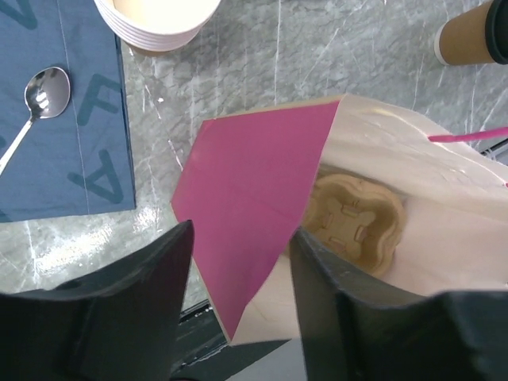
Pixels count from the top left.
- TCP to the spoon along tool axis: 7.2 inches
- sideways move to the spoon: left 7.7 inches
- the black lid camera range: 14.5 inches
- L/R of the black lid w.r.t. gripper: right
